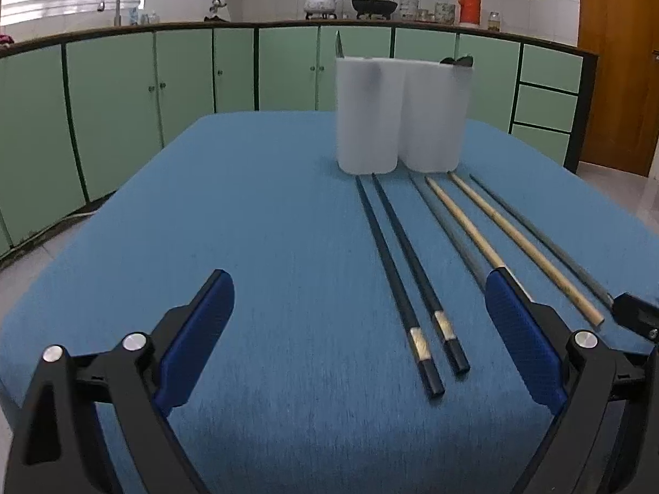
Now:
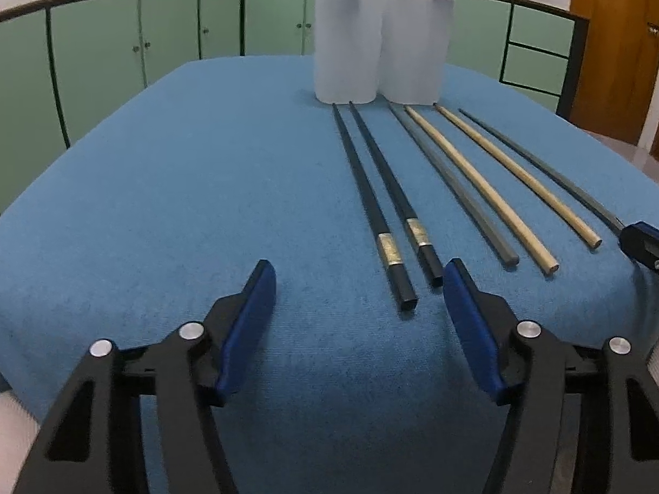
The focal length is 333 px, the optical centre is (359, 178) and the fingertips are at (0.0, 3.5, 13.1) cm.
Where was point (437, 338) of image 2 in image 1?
[461, 419]
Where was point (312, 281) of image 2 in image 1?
[353, 374]
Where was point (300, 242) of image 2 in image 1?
[338, 334]
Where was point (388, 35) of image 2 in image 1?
[409, 105]
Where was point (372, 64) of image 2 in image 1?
[393, 134]
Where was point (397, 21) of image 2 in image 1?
[418, 91]
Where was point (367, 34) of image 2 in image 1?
[388, 105]
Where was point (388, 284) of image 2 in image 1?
[419, 375]
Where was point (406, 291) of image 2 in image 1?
[434, 383]
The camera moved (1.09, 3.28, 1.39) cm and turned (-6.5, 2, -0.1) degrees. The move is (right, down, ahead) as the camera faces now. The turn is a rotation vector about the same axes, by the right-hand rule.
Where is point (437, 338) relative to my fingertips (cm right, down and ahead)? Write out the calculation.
In image 1: (461, 419)
Lens distortion: too large to triangulate
Depth by eye: about 11.1 cm
Right of the camera: about 2.9 cm
Down from the camera: about 6.0 cm
Offset = (right, down, depth) - fingertips = (2.9, 6.0, 11.1) - (0.0, 3.5, 13.1) = (2.9, 2.5, -2.0) cm
Would the fingertips close on that exact spot? no
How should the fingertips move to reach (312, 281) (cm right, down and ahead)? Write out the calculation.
In image 1: (353, 374)
Lens distortion: too large to triangulate
Depth by eye: about 13.2 cm
Right of the camera: about -1.9 cm
Down from the camera: about 4.3 cm
Offset = (right, down, depth) - fingertips = (-1.9, 4.3, 13.2) - (0.0, 3.5, 13.1) = (-1.9, 0.8, 0.1) cm
Would the fingertips close on that exact spot? yes
